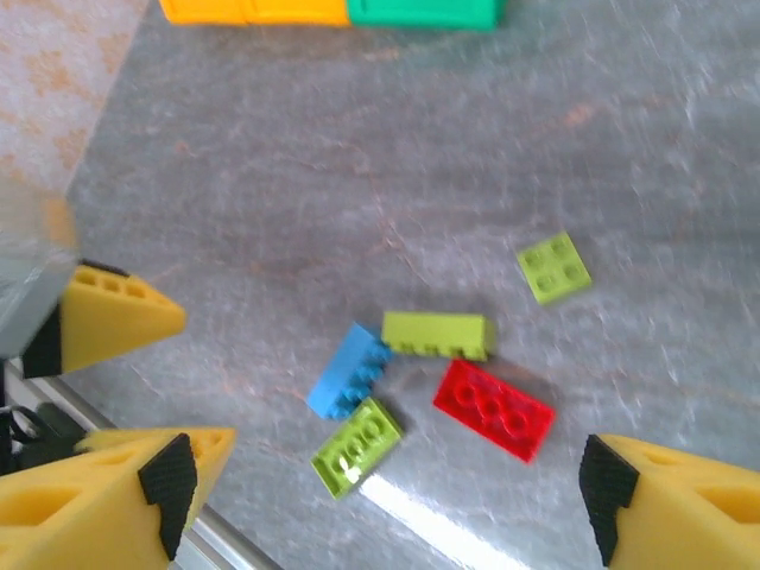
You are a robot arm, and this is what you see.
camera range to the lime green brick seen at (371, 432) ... 308 millimeters
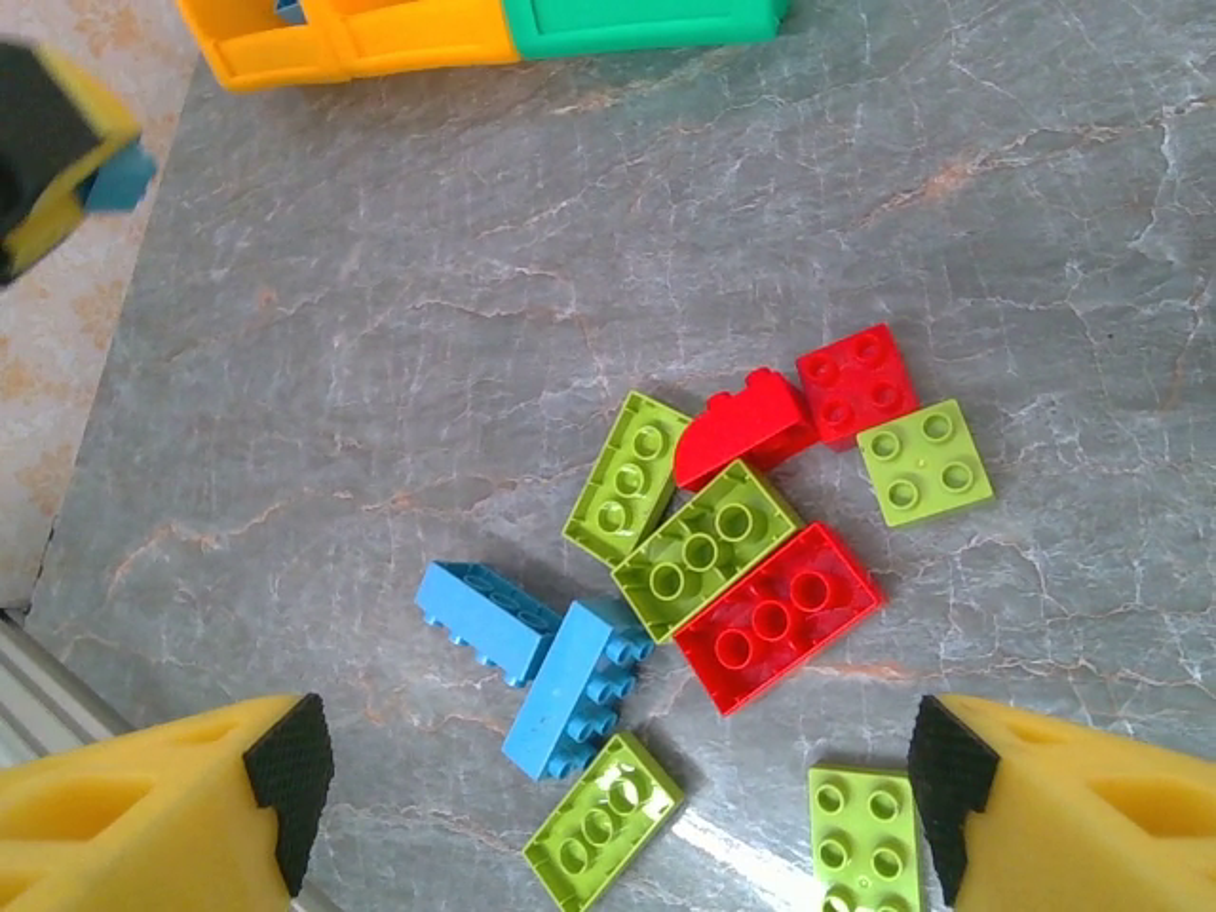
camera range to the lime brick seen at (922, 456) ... 226 millimeters
